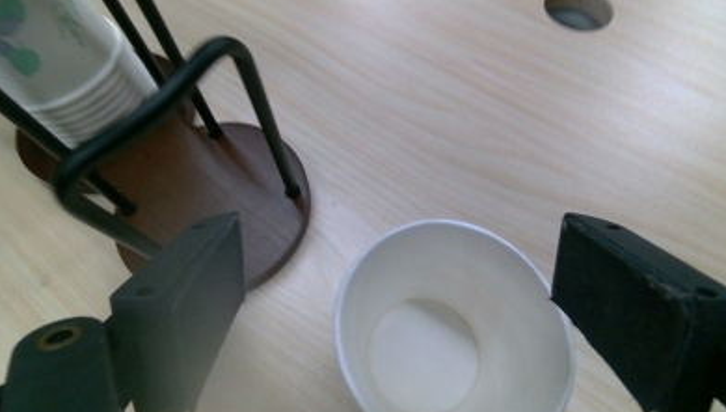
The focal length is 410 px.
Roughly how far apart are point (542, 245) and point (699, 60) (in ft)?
0.597

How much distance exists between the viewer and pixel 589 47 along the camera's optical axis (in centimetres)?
27.8

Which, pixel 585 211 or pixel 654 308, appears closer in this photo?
pixel 654 308

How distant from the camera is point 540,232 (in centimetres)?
22.0

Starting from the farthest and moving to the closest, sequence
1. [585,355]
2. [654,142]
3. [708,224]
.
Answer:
[654,142]
[708,224]
[585,355]

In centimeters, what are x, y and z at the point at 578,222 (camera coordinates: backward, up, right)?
(-9.0, -0.4, 4.8)

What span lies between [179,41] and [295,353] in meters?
0.236

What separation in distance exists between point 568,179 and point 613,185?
0.99 inches

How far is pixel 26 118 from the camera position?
0.504ft

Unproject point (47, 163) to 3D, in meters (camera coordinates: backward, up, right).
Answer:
(-0.236, 0.025, -0.186)

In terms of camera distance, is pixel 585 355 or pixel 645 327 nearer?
pixel 645 327

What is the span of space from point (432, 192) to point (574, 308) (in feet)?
0.474

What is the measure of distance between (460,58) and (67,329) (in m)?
0.271

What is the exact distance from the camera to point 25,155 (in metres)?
0.239

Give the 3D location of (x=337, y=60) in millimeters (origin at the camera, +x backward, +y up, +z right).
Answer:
(-280, 100, -17)

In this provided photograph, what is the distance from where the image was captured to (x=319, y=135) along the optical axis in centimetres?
25.3

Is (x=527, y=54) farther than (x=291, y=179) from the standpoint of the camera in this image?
Yes

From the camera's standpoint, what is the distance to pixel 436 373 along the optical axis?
190 millimetres

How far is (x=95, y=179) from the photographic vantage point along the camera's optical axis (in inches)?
7.53

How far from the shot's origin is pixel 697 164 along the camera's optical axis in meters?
0.235

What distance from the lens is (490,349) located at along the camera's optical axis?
184 millimetres

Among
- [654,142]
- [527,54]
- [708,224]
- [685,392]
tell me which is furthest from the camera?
[527,54]

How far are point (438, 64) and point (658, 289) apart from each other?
23.5cm
